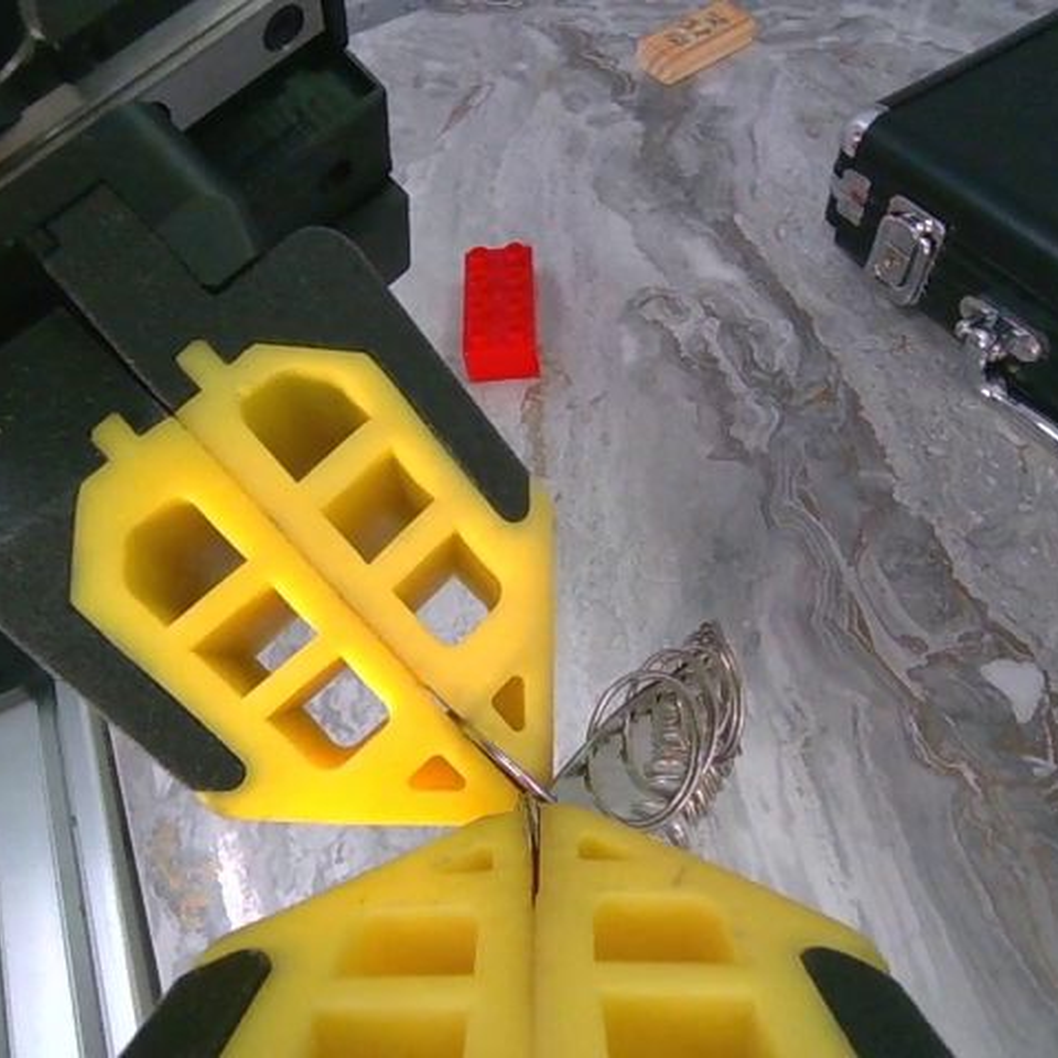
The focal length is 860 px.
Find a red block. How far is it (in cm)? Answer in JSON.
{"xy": [501, 287], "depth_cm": 38.1}
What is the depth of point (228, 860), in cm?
28.6
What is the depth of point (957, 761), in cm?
27.4
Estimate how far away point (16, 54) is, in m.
0.086
